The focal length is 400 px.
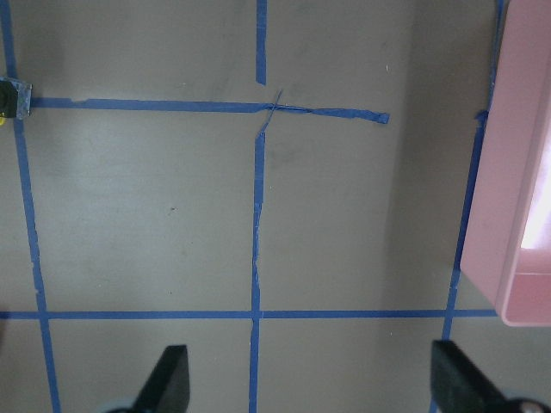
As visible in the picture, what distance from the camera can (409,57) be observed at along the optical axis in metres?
0.408

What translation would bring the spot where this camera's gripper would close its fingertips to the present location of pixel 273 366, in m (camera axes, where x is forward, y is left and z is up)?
(0.338, 0.020, -0.144)

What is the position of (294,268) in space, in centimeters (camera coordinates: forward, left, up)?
(46.4, -1.5, -7.6)

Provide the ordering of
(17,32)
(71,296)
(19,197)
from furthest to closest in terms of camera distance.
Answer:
1. (71,296)
2. (19,197)
3. (17,32)

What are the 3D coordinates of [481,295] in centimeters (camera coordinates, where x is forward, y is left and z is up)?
(48.9, -24.8, -11.3)

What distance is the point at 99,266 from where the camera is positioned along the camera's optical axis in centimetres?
44.8

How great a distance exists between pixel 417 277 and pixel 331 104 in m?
0.230

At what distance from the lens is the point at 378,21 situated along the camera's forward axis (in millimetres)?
397

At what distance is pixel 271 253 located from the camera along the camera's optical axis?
45.7cm

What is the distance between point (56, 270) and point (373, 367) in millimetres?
399

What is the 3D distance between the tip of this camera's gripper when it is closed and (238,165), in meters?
0.292

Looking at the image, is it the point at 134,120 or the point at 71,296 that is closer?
the point at 134,120

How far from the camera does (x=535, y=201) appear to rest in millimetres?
458

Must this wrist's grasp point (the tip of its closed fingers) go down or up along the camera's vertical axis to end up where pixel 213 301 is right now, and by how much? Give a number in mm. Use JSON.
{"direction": "down", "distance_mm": 55}

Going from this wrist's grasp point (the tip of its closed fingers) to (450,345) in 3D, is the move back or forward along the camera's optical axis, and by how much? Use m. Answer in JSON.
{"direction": "back", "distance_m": 0.021}

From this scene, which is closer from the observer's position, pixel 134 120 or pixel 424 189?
pixel 134 120

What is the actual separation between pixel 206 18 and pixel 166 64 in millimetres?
59

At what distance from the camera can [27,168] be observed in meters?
0.413

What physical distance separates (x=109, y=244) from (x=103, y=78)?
177 millimetres

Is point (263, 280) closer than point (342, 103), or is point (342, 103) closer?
point (342, 103)

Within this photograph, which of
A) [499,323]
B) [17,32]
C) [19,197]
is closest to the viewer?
[17,32]

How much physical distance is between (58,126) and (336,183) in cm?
29.5

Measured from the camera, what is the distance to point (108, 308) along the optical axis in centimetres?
46.3

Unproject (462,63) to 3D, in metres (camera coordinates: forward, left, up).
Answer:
(0.413, -0.189, 0.147)

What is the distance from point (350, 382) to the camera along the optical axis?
511 mm

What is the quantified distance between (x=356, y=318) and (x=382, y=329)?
3.7cm

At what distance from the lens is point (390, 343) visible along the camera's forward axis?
0.500m
